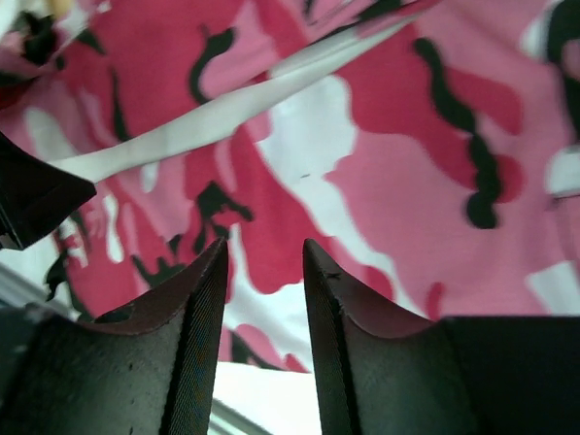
How far is the cloth seen at (x=417, y=160) in front of your fingers, counting only the direction they point? (in inches)
It's 3.1 in.

Find the left/right offset of the cloth seen at (x=417, y=160) relative to the tips of the gripper. (in inches)
It comes to 3.5 in to the right.

